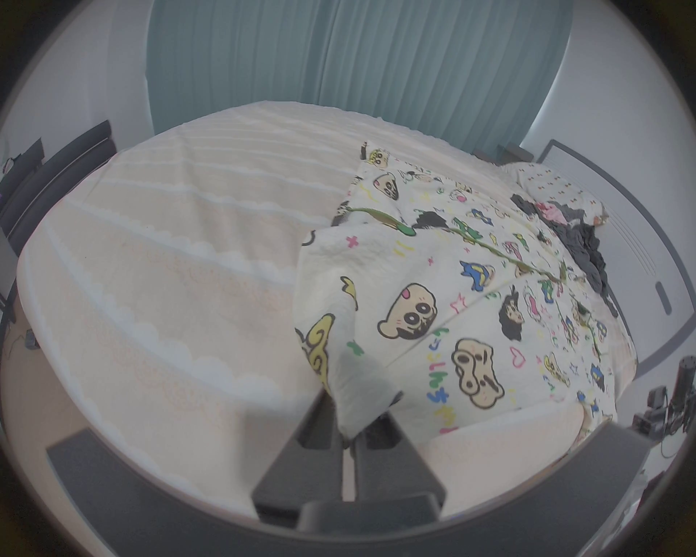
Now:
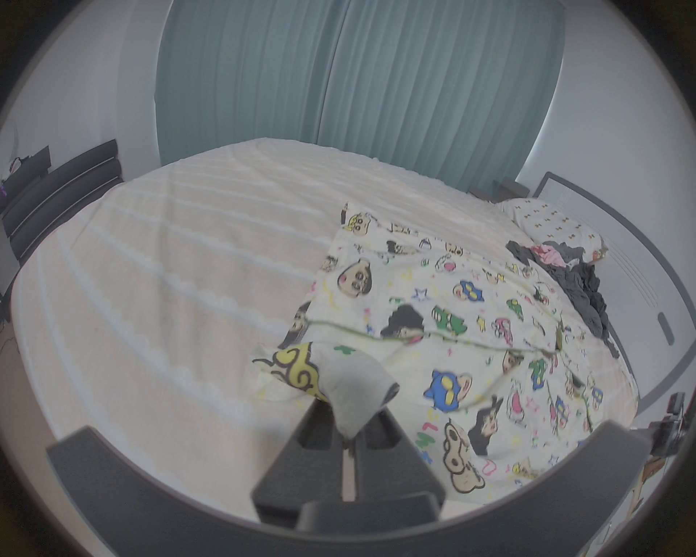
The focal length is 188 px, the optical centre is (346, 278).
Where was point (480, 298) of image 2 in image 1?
[490, 223]
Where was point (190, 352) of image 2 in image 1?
[238, 240]
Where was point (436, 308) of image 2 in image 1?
[455, 219]
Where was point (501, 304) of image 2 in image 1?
[508, 233]
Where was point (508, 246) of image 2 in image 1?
[512, 198]
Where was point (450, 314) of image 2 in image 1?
[466, 226]
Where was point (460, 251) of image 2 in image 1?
[469, 190]
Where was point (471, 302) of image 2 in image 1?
[483, 223]
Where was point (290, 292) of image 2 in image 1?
[327, 200]
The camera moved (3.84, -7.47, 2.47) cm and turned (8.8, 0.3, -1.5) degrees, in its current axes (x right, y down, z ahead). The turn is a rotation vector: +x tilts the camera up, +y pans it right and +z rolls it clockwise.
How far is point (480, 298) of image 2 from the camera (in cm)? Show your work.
Match in image 1: (490, 223)
Lens distortion: too large to triangulate
Depth by eye ≈ 24.7 cm
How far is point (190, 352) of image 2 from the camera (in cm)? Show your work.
Match in image 1: (238, 240)
Lens distortion: too large to triangulate
Depth by eye ≈ 12.5 cm
